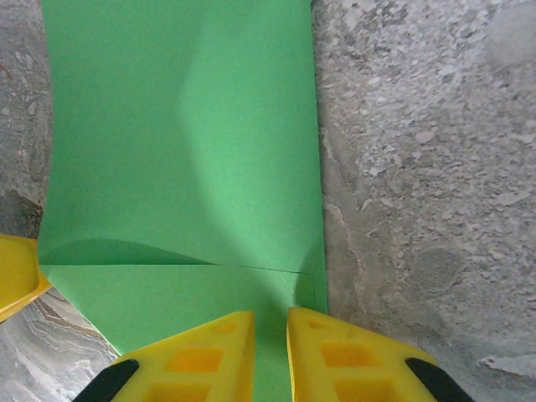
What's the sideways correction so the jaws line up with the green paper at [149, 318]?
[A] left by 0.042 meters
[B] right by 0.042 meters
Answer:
[A]
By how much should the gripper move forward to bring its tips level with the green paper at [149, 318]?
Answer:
0.015 meters.
